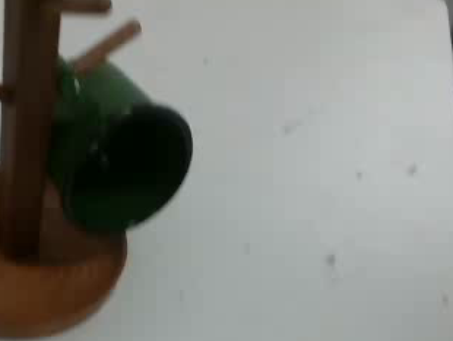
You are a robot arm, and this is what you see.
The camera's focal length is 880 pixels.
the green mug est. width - 9.0cm.
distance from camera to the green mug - 56.8cm.
